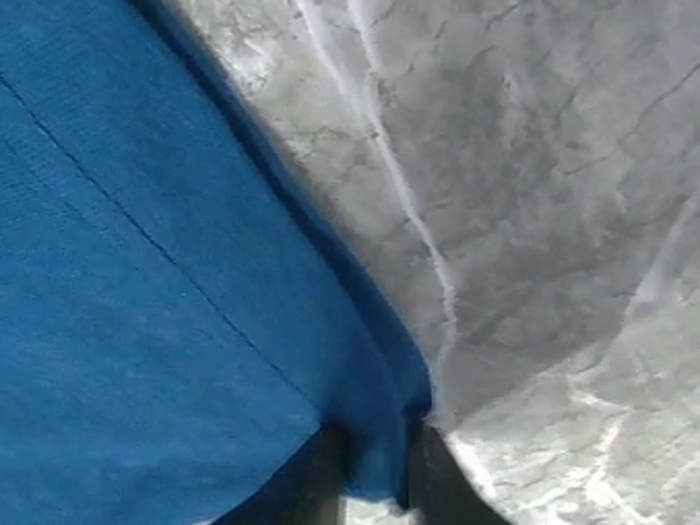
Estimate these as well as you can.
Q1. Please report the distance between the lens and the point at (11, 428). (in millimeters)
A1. Maybe 143 mm.

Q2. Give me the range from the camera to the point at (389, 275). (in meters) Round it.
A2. Depth: 0.12 m.

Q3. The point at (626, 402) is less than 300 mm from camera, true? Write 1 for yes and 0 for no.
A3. 1

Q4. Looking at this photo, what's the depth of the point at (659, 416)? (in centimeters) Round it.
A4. It's roughly 14 cm from the lens.

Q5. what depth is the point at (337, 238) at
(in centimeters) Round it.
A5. Roughly 12 cm.

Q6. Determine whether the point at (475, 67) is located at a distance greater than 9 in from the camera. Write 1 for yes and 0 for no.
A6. 0

